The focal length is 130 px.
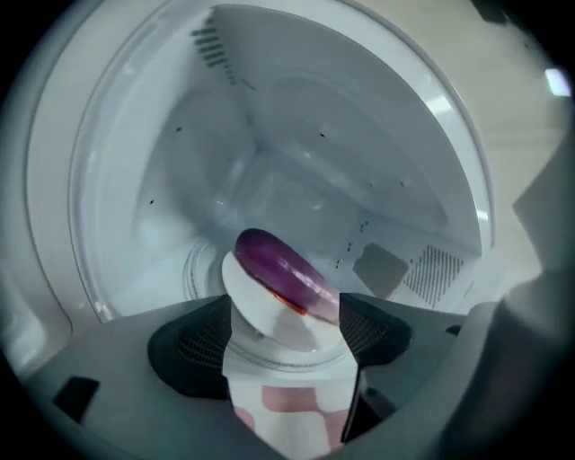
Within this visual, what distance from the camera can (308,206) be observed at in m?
0.293

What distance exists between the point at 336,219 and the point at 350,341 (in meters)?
0.268

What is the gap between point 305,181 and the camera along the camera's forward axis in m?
0.273

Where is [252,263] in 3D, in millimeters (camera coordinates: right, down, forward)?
(-37, 35, 133)

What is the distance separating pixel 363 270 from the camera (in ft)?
0.779

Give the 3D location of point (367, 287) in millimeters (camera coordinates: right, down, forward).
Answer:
(139, 104, 208)

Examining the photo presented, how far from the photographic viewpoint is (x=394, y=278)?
16.9 centimetres

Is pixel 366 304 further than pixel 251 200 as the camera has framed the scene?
No

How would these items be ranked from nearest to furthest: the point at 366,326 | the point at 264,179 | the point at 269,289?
the point at 366,326 → the point at 269,289 → the point at 264,179

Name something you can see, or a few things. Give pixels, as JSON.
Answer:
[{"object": "white plate", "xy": [269, 310]}, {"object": "microwave", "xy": [297, 136]}, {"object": "eggplant", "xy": [286, 269]}]

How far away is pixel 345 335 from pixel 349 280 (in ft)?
0.675

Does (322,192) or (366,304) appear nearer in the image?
(366,304)

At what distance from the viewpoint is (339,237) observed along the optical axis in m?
0.324

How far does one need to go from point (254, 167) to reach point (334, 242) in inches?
9.91

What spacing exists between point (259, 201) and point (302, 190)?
0.094m

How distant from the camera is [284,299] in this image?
5.30 inches

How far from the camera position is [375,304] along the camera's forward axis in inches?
2.33

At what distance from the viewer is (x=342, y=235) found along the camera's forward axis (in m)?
0.323
